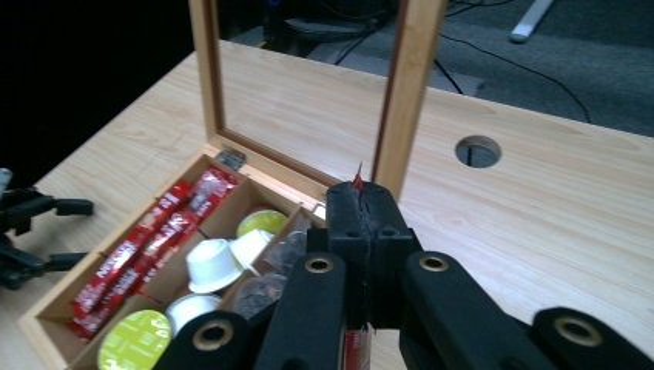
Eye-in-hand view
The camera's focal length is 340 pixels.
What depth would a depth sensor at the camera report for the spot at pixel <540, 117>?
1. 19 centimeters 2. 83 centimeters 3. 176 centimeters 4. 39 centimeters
4.
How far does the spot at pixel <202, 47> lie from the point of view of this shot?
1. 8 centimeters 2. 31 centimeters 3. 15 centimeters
2.
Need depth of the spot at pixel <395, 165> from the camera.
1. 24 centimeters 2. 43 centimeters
1.
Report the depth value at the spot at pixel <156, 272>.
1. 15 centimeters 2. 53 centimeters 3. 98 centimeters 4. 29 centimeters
4.
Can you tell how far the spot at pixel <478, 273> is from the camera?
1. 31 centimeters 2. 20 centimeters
1.
